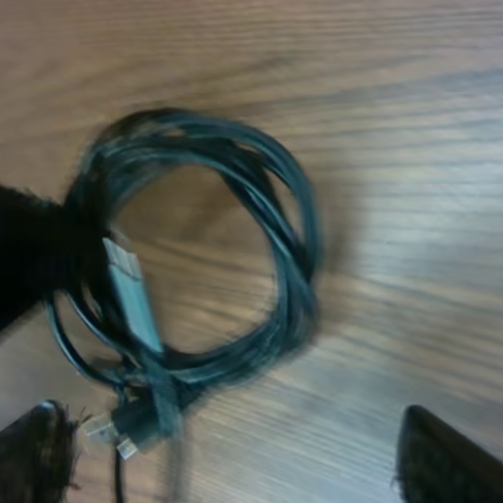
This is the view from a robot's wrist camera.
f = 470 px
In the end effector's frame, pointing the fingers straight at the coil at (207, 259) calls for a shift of 2.5 cm left and 5.4 cm down.
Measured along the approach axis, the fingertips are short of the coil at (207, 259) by 19.8 cm.
